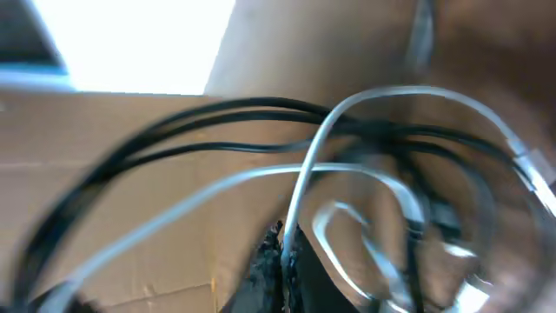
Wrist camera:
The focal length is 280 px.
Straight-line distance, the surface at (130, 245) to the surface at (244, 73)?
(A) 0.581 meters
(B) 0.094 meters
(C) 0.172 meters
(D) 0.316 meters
A

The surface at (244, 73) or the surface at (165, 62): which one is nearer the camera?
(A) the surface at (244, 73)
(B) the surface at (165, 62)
A

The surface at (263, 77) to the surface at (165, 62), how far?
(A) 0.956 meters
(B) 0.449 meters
B

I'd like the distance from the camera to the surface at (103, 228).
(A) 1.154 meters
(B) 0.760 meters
B

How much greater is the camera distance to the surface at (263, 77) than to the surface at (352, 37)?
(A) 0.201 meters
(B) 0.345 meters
A

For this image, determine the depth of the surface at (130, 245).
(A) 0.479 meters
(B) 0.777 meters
B

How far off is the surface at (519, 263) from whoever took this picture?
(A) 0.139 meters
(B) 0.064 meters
A

